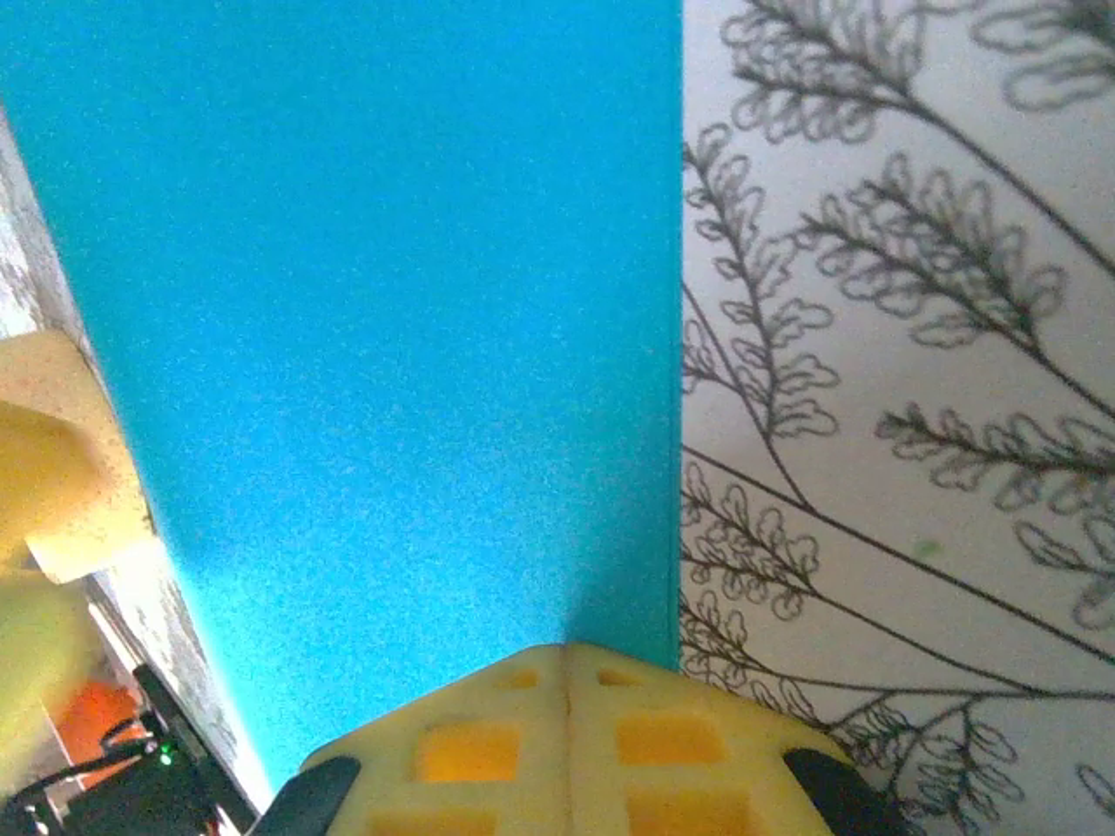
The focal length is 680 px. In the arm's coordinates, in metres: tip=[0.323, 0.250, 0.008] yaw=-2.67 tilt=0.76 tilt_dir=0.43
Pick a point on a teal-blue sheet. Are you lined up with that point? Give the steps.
Teal-blue sheet: at (366, 235)
Going straight down, the gripper lands at: (571, 676)
Gap right in the picture ≈ -0.028 m
Gap up in the picture ≈ 0.058 m
Picture right, in the arm's axes = (cos(yaw), sin(yaw)) = (cos(-2.67), sin(-2.67)) = (-0.891, -0.454)
Picture up, in the arm's axes = (-sin(yaw), cos(yaw)) = (0.454, -0.891)
Move = gap right × picture right + gap up × picture up = -0.028 × (-0.891, -0.454) + 0.058 × (0.454, -0.891) = (0.051, -0.039) m
Target = tip + move = (0.323, 0.250) + (0.051, -0.039) = (0.374, 0.211) m
Distance to move = √(0.051² + (-0.039)²) = 0.064 m
Lined up (within 0.02 m)? 0.064 ≥ 0.02, so no
